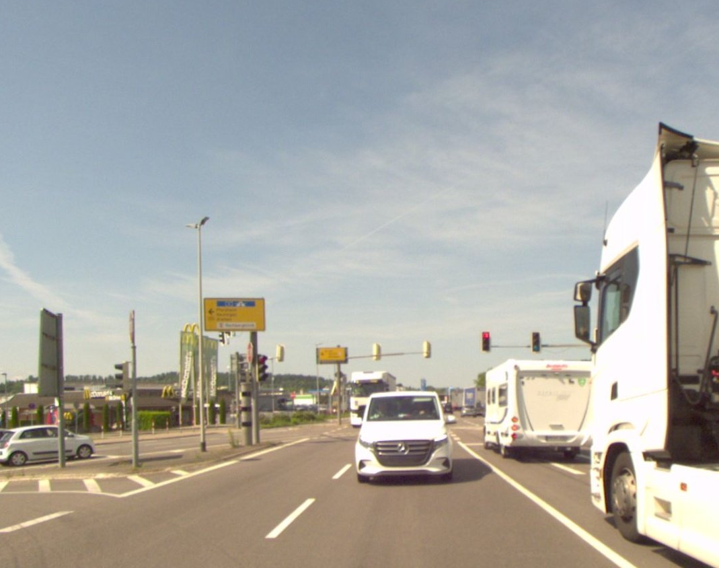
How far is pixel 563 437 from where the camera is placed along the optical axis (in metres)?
14.4

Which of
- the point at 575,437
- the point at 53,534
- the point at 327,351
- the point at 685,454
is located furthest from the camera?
the point at 327,351

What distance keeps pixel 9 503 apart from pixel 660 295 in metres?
13.1

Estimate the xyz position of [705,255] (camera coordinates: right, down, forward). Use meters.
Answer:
(3.26, -0.26, 5.69)

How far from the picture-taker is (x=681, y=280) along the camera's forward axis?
5.51 metres

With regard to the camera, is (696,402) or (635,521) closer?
(696,402)

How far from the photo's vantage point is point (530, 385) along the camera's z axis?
14830 millimetres

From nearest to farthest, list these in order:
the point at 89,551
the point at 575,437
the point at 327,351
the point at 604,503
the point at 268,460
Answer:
1. the point at 604,503
2. the point at 89,551
3. the point at 575,437
4. the point at 268,460
5. the point at 327,351

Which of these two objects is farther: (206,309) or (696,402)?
(206,309)

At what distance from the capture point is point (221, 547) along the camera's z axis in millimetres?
7077

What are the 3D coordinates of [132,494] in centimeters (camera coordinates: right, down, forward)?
(-465, 435, 1239)

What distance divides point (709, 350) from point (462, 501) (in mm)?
5467

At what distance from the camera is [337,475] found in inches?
561

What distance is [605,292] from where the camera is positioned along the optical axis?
7136 mm

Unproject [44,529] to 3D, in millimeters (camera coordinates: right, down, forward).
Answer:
(-4602, 3611, 8833)

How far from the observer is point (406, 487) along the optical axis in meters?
11.6

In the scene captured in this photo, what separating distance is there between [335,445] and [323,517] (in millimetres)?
16501

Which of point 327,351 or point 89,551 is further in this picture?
point 327,351

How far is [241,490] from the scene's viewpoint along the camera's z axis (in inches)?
480

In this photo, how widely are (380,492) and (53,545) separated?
18.3ft

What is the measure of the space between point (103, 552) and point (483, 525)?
4823 mm

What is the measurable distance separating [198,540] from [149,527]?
4.54 ft

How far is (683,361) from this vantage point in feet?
18.2
